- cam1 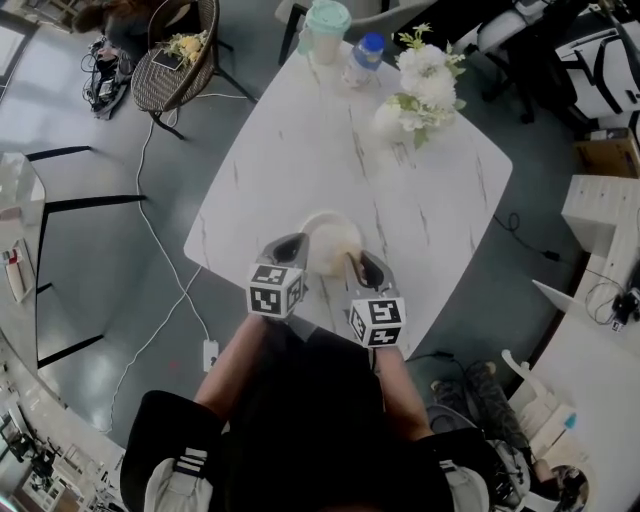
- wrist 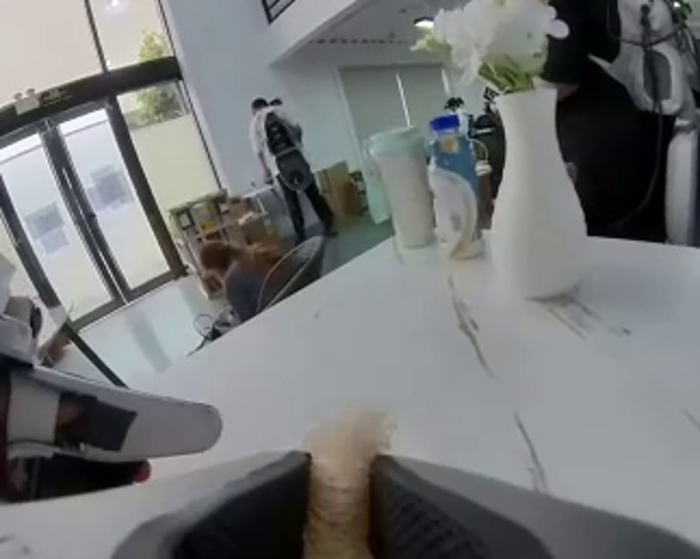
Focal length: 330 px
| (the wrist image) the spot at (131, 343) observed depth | 8.2 feet |
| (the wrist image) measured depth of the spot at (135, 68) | 10.2 feet |
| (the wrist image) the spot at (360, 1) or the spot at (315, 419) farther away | the spot at (360, 1) |
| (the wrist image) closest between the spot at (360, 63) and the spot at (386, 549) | the spot at (386, 549) |
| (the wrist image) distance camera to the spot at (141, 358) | 7.3 feet |
